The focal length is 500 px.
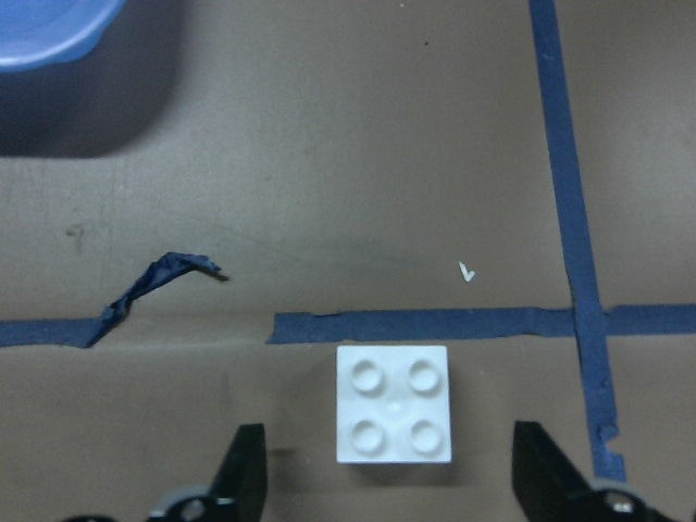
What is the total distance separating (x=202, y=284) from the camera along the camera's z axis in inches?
6.67

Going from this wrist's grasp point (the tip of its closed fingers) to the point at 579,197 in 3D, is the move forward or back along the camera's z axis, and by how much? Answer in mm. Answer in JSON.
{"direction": "forward", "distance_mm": 20}

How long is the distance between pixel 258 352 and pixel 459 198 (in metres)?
0.087

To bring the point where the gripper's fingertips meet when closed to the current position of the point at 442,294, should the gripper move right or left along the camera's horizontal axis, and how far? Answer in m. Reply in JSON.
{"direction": "right", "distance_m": 0.019}

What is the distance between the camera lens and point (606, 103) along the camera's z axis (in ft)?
0.617

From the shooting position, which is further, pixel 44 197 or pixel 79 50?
pixel 44 197

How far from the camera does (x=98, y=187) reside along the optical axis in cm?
17.7

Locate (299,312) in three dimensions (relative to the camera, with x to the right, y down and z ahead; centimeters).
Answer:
(-1.8, 1.8, 16.8)

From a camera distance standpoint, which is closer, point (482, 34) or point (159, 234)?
point (159, 234)

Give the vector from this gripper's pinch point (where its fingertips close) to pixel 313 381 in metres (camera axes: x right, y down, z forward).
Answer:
(-0.024, -0.020, 0.003)

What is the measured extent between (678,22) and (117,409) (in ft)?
0.821

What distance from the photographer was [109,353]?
16.4 cm

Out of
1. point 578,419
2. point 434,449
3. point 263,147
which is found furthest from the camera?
point 263,147

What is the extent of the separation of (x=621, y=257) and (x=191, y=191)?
152 mm

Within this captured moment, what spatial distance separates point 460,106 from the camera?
187 millimetres

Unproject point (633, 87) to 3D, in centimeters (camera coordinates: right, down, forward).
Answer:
(10.6, -6.5, 19.0)

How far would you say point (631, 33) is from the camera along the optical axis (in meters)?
0.195

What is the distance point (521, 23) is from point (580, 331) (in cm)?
12.0

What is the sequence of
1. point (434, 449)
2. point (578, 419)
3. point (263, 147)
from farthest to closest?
1. point (263, 147)
2. point (578, 419)
3. point (434, 449)

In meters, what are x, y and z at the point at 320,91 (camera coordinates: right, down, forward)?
(-0.013, -0.062, 0.187)

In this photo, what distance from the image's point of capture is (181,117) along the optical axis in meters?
0.183

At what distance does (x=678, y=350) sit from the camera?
0.548 feet

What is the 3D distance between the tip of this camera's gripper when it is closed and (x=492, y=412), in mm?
35

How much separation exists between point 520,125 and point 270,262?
4.09 inches

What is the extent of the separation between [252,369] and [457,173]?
0.322 ft

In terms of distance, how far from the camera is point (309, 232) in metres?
0.174

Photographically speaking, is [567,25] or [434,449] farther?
[567,25]
